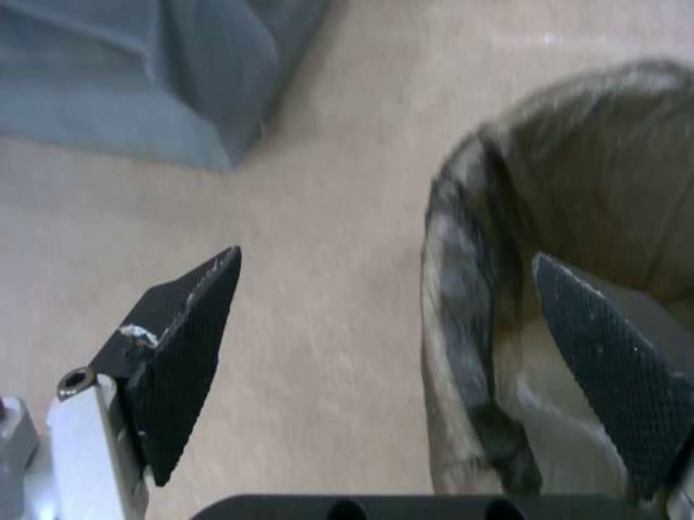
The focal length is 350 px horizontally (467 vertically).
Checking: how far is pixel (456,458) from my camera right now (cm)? Roughly 14.6 cm.
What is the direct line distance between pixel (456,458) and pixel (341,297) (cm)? Roughly 34.8 cm.
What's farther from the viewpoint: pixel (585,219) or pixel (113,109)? Pixel (113,109).
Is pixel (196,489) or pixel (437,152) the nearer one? Pixel (196,489).
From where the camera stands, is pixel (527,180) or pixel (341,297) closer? Pixel (527,180).
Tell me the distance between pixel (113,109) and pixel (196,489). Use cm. Roughly 52.2 cm.
